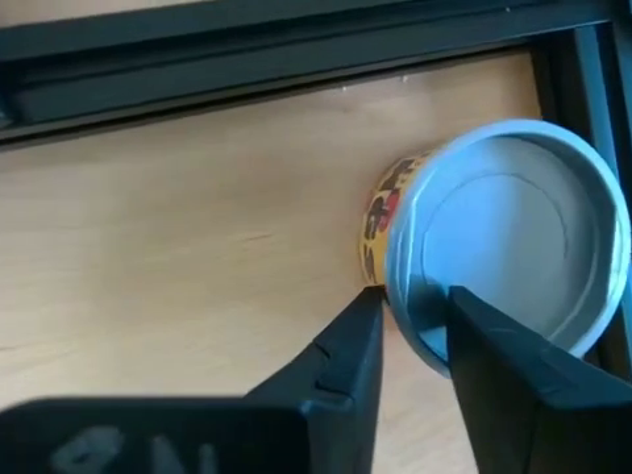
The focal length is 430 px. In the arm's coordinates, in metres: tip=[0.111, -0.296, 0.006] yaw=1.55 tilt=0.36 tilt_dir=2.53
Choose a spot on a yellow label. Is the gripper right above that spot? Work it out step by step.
Yellow label: at (383, 198)
Spot straight below the gripper: (416, 309)
Error right in the picture ≈ -0.008 m
Error up in the picture ≈ 0.029 m
Picture right, in the arm's axes = (cos(yaw), sin(yaw)) = (cos(1.55), sin(1.55)) = (0.021, 1.000)
Picture up, in the arm's axes = (-sin(yaw), cos(yaw)) = (-1.000, 0.021)
Move = error right × picture right + error up × picture up = -0.008 × (0.021, 1.000) + 0.029 × (-1.000, 0.021) = (-0.029, -0.007) m
Target = tip + move = (0.111, -0.296) + (-0.029, -0.007) = (0.082, -0.303) m
Length of the move = √((-0.029)² + (-0.007)²) = 0.030 m
Lined up (within 0.02 m)? 0.030 ≥ 0.02, so no
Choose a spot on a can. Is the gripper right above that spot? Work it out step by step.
Can: at (495, 219)
Spot straight below the gripper: (416, 309)
Error right in the picture ≈ 0.020 m
Error up in the picture ≈ 0.023 m
Picture right, in the arm's axes = (cos(yaw), sin(yaw)) = (cos(1.55), sin(1.55)) = (0.021, 1.000)
Picture up, in the arm's axes = (-sin(yaw), cos(yaw)) = (-1.000, 0.021)
Move = error right × picture right + error up × picture up = 0.020 × (0.021, 1.000) + 0.023 × (-1.000, 0.021) = (-0.023, 0.020) m
Target = tip + move = (0.111, -0.296) + (-0.023, 0.020) = (0.088, -0.276) m
Length of the move = √((-0.023)² + 0.020²) = 0.030 m
Lined up (within 0.02 m)? 0.030 ≥ 0.02, so no
